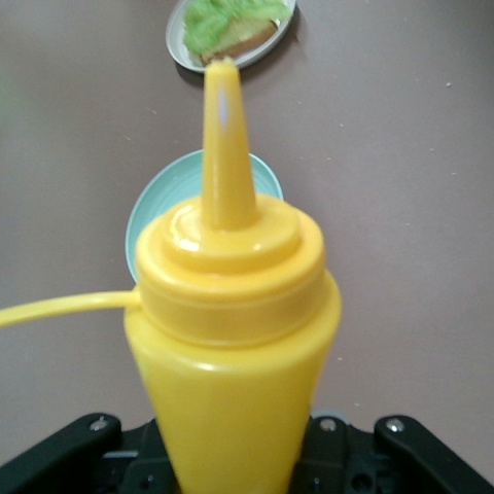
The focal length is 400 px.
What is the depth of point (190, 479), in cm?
8.7
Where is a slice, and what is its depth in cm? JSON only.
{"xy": [244, 35], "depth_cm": 54.6}
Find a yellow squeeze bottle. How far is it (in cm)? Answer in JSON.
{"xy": [231, 328], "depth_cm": 7.9}
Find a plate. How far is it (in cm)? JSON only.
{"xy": [189, 61], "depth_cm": 56.1}
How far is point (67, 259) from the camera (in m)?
0.53
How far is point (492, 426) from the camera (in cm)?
32.4
